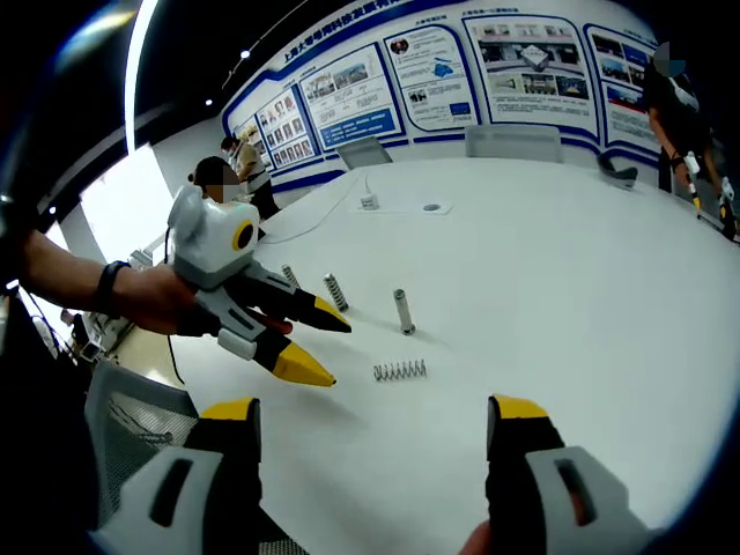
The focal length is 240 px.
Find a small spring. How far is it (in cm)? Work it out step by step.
Pixel: (414, 369)
Edge pixels: (373, 374), (425, 367)
Apparent size = √((425 − 373)² + (374 − 367)²) = 52 px
Actual size ≈ 5.3 cm
Depth = focal length × actual size ÷ apparent size = 240 × 5.3 ÷ 52 = 24.5 cm
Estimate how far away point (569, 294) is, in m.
0.24
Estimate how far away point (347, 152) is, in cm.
149.9
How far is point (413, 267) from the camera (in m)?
0.37
